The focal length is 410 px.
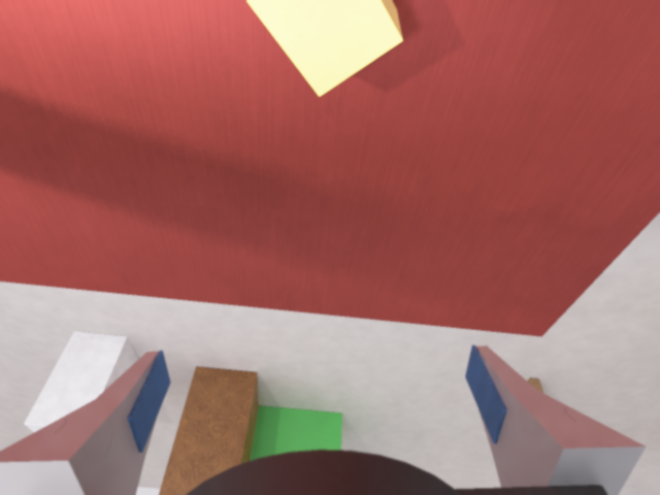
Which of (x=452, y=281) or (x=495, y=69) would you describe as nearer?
(x=495, y=69)

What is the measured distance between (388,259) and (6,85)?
27.7 centimetres

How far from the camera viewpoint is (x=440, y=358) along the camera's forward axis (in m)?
1.815

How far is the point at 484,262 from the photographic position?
33.3cm

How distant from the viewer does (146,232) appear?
1.069 feet

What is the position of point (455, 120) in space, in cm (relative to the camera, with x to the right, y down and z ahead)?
(7.4, -7.6, 24.3)

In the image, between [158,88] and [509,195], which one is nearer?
[158,88]

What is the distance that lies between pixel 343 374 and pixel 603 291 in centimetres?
114.2

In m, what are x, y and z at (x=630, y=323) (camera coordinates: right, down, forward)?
(1.141, 0.288, 1.552)

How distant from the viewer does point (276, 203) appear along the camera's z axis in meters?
0.297

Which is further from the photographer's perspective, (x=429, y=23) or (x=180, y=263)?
(x=180, y=263)

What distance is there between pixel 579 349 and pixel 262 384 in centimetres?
146.5

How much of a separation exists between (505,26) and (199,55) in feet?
0.524

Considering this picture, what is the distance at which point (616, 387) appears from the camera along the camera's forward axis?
6.357 feet

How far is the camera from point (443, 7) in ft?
0.655

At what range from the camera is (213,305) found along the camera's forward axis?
62.88 inches

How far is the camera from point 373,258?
0.336 metres
